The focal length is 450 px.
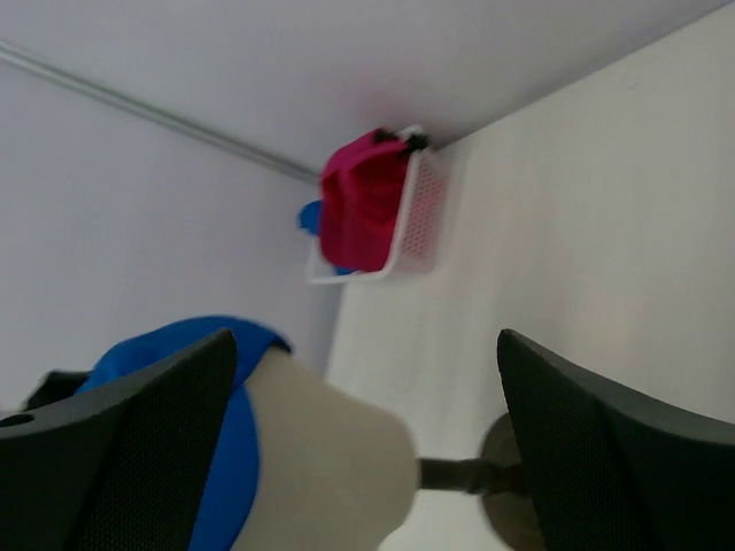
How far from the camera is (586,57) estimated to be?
575mm

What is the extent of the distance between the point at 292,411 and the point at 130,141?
2.655 ft

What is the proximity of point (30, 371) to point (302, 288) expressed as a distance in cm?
53.3

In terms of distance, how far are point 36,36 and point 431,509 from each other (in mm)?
977

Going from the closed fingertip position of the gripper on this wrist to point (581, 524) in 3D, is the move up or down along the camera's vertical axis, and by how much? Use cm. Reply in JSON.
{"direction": "down", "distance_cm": 3.2}

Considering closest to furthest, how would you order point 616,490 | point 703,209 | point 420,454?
point 616,490
point 703,209
point 420,454

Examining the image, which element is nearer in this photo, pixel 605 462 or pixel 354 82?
pixel 605 462

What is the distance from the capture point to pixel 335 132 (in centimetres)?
88.2

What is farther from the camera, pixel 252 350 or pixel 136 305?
pixel 136 305

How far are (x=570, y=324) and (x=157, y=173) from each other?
2.681 ft

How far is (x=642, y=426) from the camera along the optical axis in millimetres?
69

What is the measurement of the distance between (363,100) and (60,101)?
0.57m

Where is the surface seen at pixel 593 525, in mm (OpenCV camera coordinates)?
(42, 47, 84)

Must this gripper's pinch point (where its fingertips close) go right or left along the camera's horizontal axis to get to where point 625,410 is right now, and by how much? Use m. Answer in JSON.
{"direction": "right", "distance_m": 0.046}

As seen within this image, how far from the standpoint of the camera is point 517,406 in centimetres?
12.7

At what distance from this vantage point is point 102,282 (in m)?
0.85

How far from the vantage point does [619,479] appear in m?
0.07

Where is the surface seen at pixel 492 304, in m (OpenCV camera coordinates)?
(0.166, 0.036, 0.627)

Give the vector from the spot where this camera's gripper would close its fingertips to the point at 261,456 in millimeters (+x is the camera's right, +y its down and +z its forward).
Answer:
(-66, 90, 119)

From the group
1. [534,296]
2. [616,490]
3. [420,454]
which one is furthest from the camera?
[420,454]

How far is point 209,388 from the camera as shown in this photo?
12.1cm

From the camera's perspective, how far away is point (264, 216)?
1.01 m

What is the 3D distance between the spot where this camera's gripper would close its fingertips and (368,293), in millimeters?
801

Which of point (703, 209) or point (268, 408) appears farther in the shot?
point (703, 209)

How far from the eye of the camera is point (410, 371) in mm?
749

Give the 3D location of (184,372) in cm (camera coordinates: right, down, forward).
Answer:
(-4.4, 2.2, 10.5)

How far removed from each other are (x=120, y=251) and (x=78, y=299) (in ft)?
0.37
